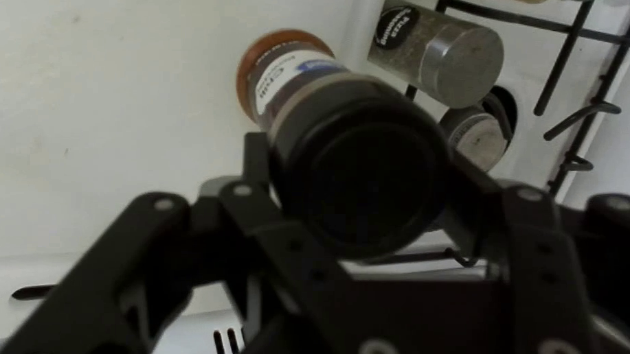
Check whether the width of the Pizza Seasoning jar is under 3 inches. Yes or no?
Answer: yes
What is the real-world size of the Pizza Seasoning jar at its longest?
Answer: 2.7 inches
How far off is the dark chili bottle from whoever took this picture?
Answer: 6.9 inches
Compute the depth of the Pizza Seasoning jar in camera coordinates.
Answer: 10.1 inches
